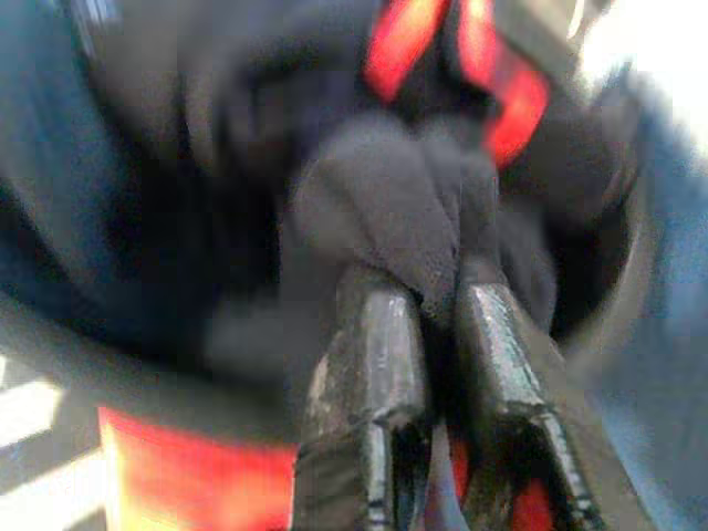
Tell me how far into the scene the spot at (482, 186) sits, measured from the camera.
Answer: About 9.2 cm.
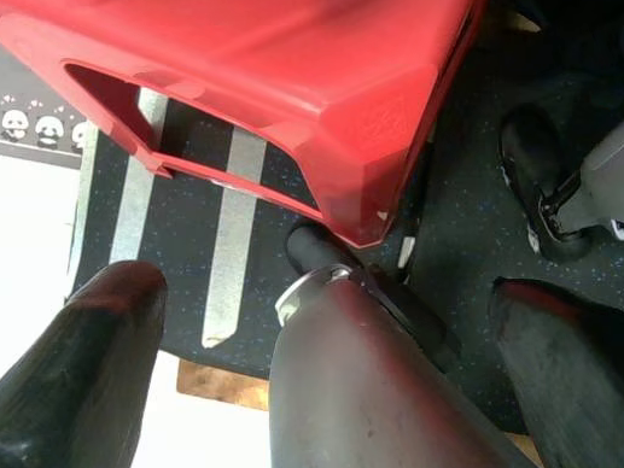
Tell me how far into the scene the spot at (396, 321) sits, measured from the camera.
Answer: About 23.9 cm.
